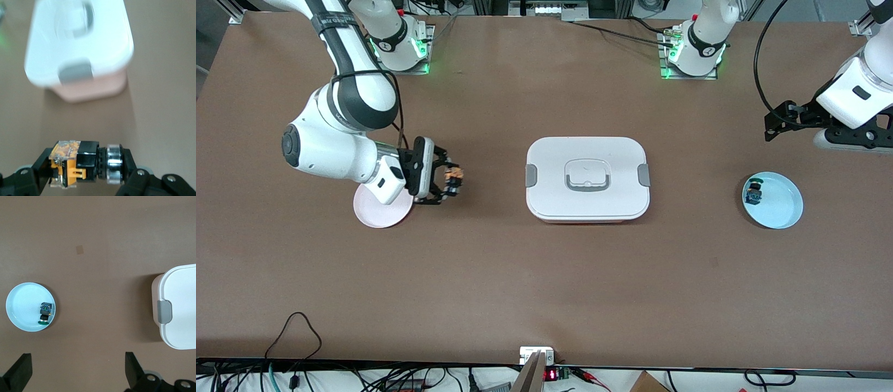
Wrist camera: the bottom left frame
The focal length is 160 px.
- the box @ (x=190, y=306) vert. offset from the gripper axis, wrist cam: Up 10 mm
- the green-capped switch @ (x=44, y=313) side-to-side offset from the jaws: Left 151 mm
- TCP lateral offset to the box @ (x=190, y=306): Right 285 mm
